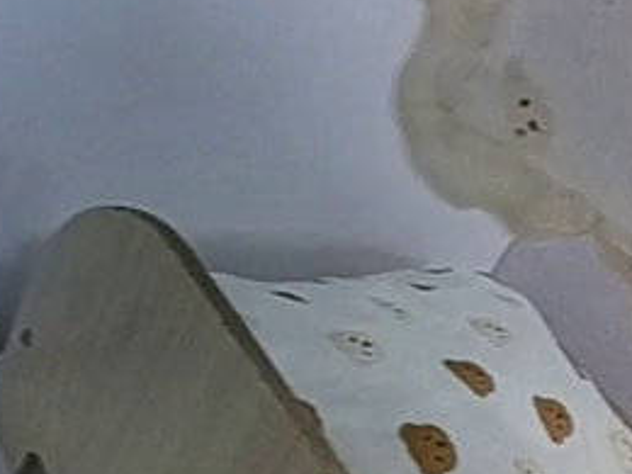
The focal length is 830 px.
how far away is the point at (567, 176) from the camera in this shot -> 28.2 centimeters
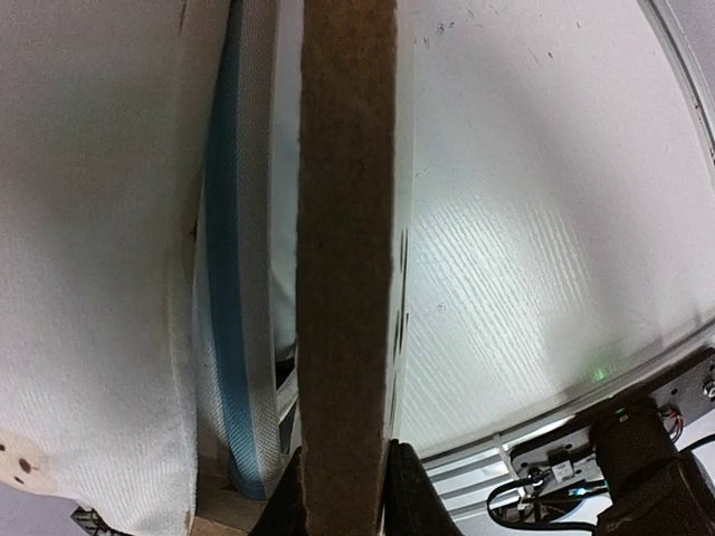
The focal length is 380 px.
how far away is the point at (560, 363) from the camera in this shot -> 25.6 centimeters
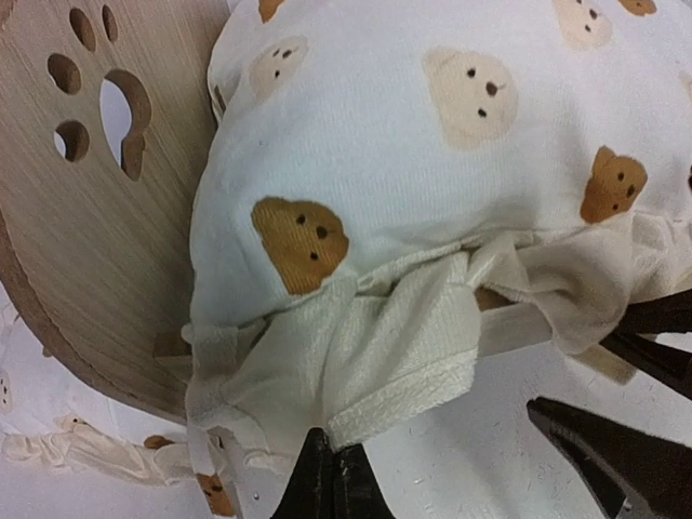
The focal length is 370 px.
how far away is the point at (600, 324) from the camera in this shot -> 12.3 centimeters
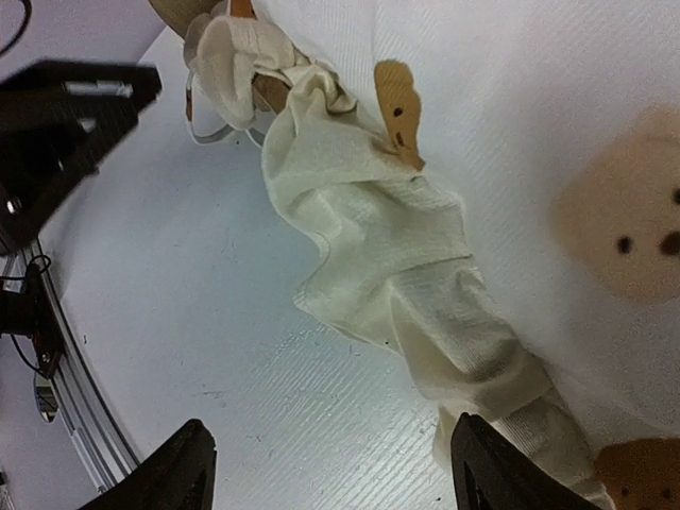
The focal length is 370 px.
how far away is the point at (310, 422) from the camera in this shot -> 25.2 centimeters
